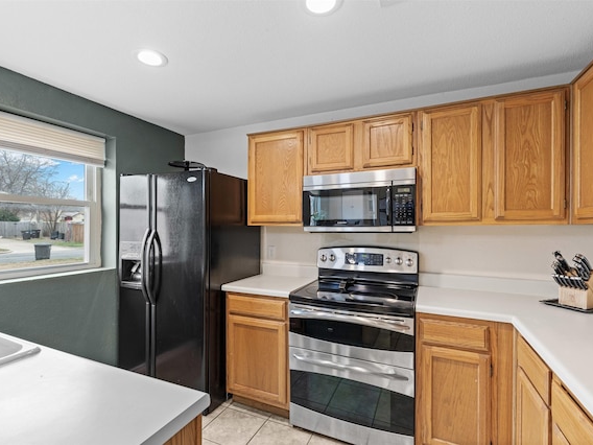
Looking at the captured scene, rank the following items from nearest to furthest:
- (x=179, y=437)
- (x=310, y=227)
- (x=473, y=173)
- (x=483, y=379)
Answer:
(x=179, y=437)
(x=483, y=379)
(x=473, y=173)
(x=310, y=227)

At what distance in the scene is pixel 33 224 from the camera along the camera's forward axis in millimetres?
2212

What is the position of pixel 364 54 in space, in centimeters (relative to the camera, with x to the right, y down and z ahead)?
(39, -96, 180)

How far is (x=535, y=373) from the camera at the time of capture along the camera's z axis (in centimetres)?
135

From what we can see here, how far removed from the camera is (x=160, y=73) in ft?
6.49

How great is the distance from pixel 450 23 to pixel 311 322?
1.81 metres

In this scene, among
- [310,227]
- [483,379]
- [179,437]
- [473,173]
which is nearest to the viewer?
[179,437]

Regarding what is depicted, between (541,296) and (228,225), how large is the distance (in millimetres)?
2199

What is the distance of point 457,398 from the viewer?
5.70 ft

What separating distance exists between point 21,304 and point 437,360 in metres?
2.60

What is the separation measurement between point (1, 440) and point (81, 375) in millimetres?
254

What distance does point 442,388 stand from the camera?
1.76 m

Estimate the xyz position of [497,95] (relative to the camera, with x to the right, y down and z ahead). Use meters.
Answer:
(1.22, -0.77, 1.93)

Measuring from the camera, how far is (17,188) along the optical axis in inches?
82.8

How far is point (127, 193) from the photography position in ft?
8.09

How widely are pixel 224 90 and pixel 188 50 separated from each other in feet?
1.73

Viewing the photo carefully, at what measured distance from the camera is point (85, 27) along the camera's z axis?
59.5 inches

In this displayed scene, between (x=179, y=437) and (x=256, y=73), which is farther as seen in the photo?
(x=256, y=73)

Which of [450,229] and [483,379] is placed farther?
[450,229]

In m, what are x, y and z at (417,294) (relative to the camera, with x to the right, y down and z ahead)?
(0.81, 0.48, 2.12)

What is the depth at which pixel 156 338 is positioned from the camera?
236 cm

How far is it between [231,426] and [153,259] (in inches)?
51.0

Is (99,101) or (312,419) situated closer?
(312,419)
